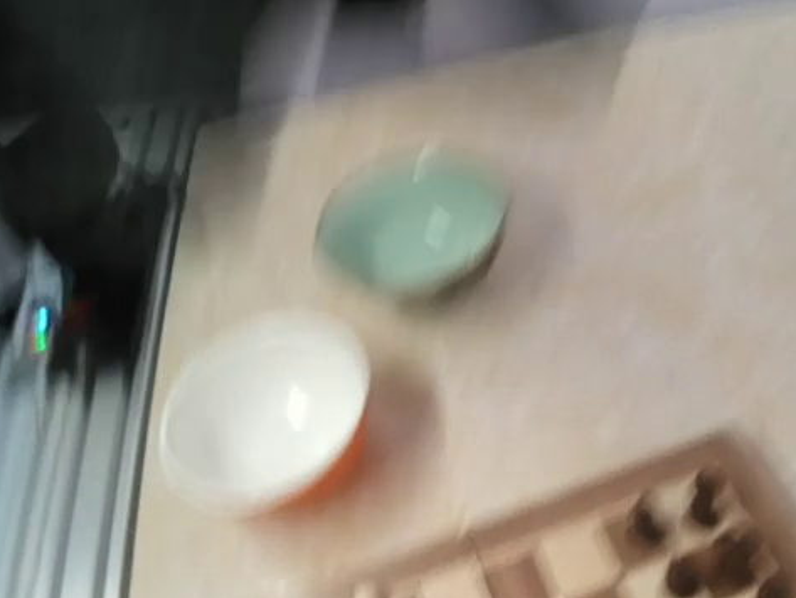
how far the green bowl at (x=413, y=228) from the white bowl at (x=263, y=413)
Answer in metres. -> 0.153
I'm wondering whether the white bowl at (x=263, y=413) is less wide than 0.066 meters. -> no
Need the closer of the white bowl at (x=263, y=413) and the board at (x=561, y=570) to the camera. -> board
